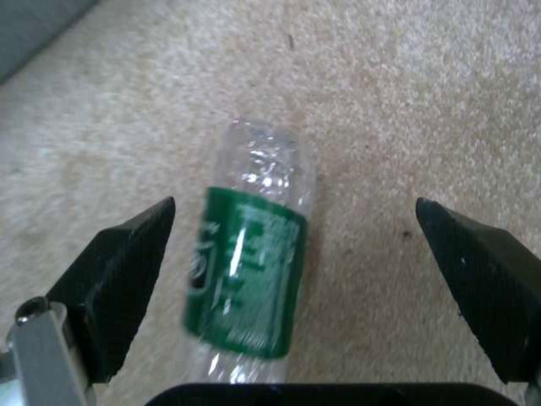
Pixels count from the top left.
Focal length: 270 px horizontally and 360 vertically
Could you estimate how far point 538,308 is from the camera, in cm?
Answer: 6.8 cm.
Let me know the depth of point 71,316. Report lengths in cm.
Answer: 6.8 cm.
How far away from the viewer does point 38,332 sit, in cm?
Answer: 6.2 cm.
What's the z-distance of point 133,254 from the camera, in cm?
Answer: 8.8 cm.
distance from camera to point 95,261, in cm?
Answer: 7.9 cm.
Estimate the distance between the camera and point 49,322. Report lengths in cm.
Answer: 6.3 cm.
Give the 3D distance separating point 49,322 and point 538,308. Report lengths in cm.
Answer: 11.9 cm.
